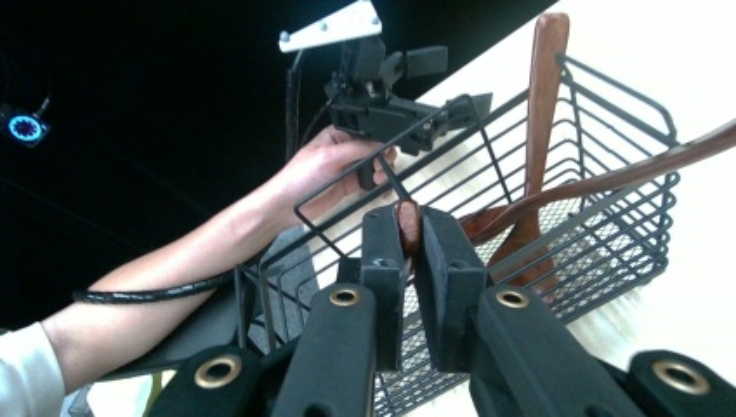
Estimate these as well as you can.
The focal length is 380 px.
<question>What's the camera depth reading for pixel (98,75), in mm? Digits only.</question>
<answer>883</answer>
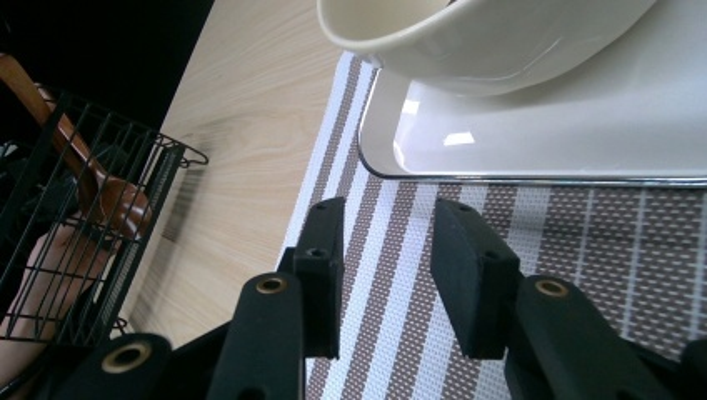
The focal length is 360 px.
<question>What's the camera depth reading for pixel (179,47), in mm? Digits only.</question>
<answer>1123</answer>
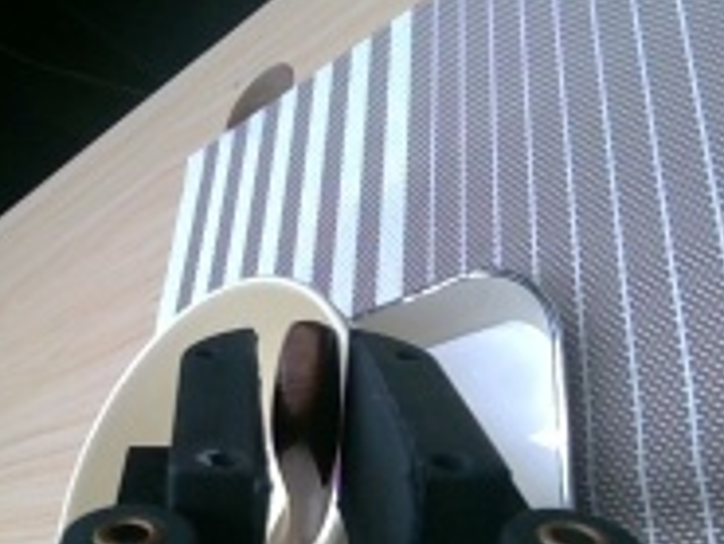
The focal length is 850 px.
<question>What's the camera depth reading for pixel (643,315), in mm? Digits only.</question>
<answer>237</answer>
